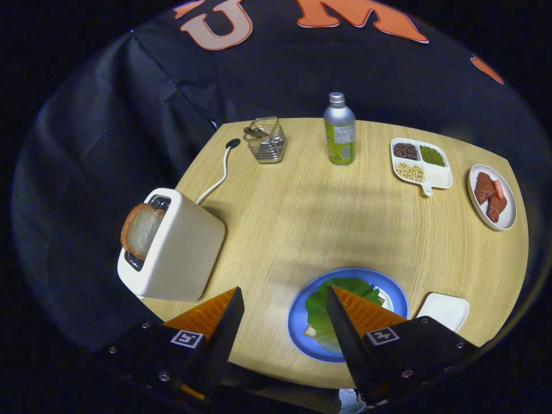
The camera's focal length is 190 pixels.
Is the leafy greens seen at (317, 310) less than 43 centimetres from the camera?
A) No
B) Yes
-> B)
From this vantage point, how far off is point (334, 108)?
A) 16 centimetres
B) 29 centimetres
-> B)
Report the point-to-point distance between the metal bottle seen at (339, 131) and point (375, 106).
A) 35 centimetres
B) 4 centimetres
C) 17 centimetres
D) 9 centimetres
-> A)
